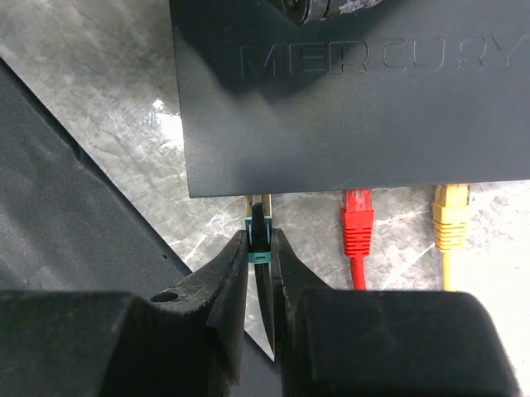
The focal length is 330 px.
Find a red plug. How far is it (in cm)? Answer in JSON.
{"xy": [358, 215], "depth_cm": 14.6}
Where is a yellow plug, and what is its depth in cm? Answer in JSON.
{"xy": [451, 210], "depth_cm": 14.5}
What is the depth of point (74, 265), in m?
0.158
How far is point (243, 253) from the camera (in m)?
0.123
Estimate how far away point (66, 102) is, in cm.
14.5
